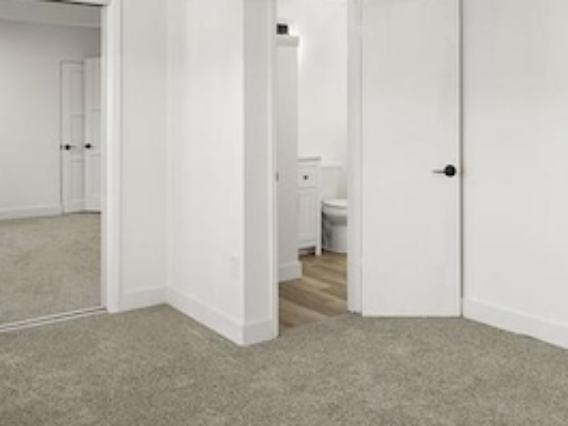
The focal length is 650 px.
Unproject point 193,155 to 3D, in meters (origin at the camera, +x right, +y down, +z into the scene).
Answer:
(-0.56, -0.39, 4.18)

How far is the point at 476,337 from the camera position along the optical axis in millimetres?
3758

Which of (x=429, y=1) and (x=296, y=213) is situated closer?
(x=429, y=1)

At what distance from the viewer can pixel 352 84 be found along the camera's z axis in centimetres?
413

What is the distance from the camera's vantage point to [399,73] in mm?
3985

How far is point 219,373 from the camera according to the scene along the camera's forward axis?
3378mm

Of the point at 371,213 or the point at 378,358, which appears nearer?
the point at 378,358

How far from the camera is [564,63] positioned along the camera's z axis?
3.38 m

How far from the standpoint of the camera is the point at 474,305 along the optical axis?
160 inches

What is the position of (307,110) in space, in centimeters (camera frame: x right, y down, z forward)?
(26, -107, 659)

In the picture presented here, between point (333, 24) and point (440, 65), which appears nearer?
point (440, 65)

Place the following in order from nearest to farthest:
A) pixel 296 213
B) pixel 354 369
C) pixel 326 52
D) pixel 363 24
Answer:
pixel 354 369
pixel 363 24
pixel 296 213
pixel 326 52

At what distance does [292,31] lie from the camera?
629cm

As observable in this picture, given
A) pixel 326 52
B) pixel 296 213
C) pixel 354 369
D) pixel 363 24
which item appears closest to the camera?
pixel 354 369

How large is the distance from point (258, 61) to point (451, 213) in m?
1.56

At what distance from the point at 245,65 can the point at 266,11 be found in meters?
0.35

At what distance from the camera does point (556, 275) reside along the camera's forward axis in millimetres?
3580

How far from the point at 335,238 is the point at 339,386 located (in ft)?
9.68

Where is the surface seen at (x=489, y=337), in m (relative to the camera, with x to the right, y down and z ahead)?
(1.19, 0.70, 3.75)

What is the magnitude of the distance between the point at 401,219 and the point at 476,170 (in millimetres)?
566

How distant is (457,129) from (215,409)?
2.20m

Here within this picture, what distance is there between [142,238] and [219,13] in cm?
162

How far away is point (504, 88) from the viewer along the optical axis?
12.2 ft
